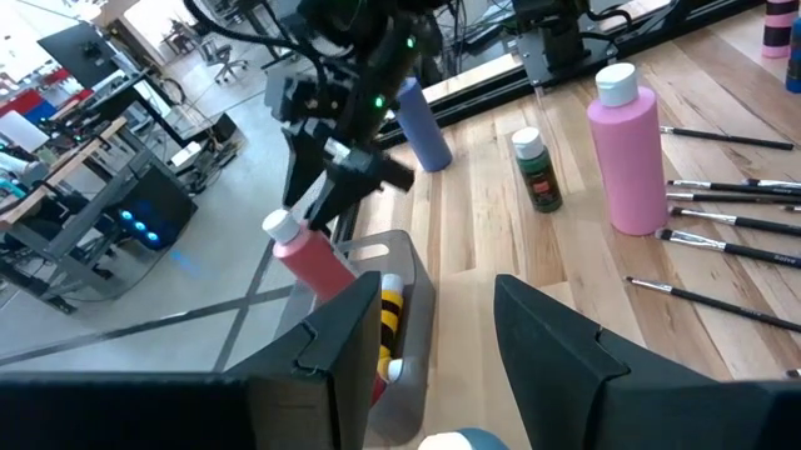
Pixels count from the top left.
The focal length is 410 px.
(1) If the gripper moved a little to the right in this view, would it get closer to the small red bottle at (302, 250)?
Solution: No
(2) Relative to the gripper in the camera image, which side does the small red bottle at (302, 250) leave unoccupied, right or left?
Solution: Right
(3) If this picture were rotated 90 degrees counterclockwise, which of the white cap at (616, 79) or the small red bottle at (302, 250) would be further left?
Solution: The white cap
(4) When the white cap at (616, 79) is dragged toward the photo's centre, which side of it leads, right or left?
Solution: Left
